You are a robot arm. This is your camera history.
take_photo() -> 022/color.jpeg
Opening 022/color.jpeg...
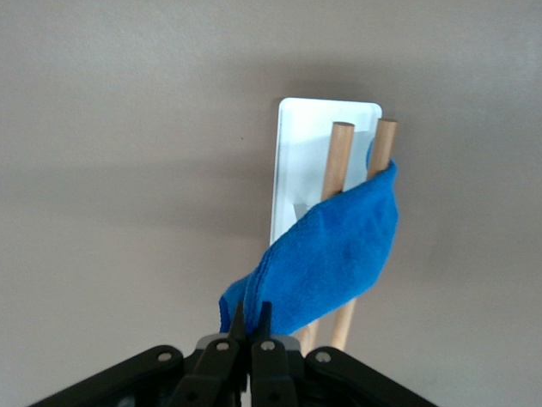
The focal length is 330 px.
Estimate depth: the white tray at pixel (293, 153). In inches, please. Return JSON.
{"value_in": 14.3}
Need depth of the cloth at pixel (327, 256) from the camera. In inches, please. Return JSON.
{"value_in": 8.3}
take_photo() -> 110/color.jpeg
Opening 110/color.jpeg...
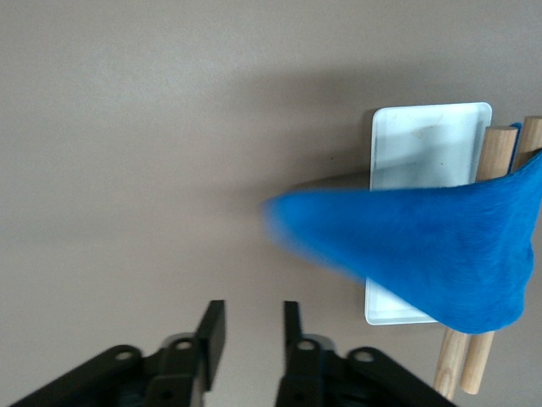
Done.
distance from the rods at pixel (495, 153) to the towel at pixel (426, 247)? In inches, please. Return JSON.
{"value_in": 2.9}
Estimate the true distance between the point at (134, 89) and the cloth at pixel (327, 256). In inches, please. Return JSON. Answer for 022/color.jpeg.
{"value_in": 10.4}
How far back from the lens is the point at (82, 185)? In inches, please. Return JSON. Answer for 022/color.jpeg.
{"value_in": 14.8}
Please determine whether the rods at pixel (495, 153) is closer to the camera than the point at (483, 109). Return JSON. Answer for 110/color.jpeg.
{"value": true}
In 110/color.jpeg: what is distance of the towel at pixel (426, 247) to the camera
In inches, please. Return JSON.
{"value_in": 9.0}
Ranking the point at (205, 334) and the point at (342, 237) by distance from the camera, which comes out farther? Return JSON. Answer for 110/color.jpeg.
{"value": "point at (342, 237)"}
